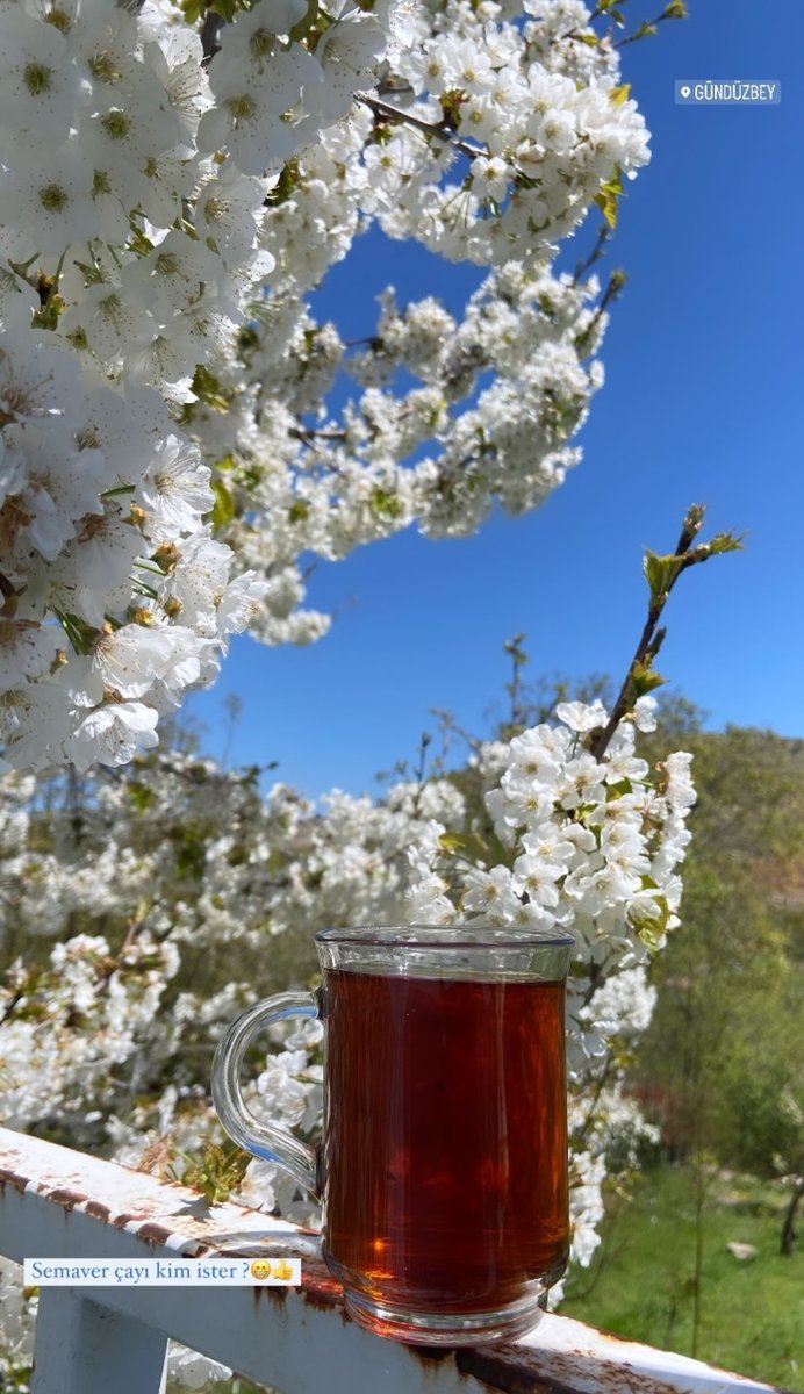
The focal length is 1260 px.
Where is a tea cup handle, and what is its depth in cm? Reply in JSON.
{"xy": [232, 1093], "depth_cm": 35.5}
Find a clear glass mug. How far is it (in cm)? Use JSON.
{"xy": [429, 1122], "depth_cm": 30.7}
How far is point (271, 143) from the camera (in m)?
0.353
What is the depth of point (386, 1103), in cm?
31.4
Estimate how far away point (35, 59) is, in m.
0.318
